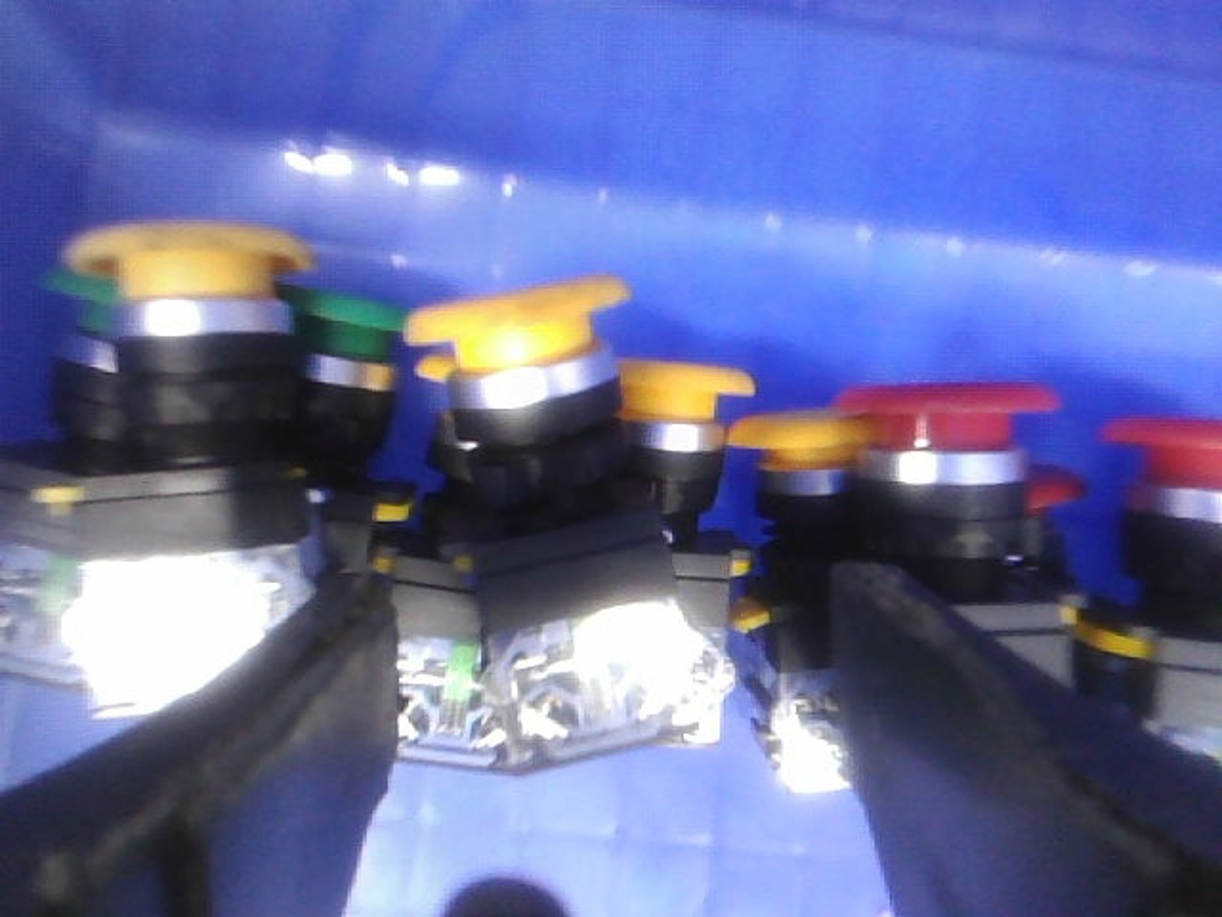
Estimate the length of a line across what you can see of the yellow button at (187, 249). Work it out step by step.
Physical span ~ 1.2 cm
Endpoints: (187, 221), (188, 294)
Apparent span = sqrt((188 - 187)**2 + (294 - 221)**2) = 73 px
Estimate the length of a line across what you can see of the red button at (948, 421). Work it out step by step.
Physical span ~ 1.2 cm
Endpoints: (948, 383), (948, 449)
Apparent span = 449 - 383 = 66 px
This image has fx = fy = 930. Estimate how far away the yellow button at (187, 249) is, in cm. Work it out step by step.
Distance from the camera = focal length * physical span / apparent span = 930 * 1.2 / 73 = 15.3 cm
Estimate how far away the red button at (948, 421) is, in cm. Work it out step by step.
Distance from the camera = focal length * physical span / apparent span = 930 * 1.2 / 66 = 16.9 cm
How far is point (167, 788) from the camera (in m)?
0.07
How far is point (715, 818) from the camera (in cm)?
21.5
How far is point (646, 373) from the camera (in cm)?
18.3
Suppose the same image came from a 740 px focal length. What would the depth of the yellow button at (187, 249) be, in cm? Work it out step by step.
Distance from the camera = focal length * physical span / apparent span = 740 * 1.2 / 73 = 12.2 cm
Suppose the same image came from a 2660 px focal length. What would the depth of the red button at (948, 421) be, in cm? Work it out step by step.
Distance from the camera = focal length * physical span / apparent span = 2660 * 1.2 / 66 = 48.4 cm
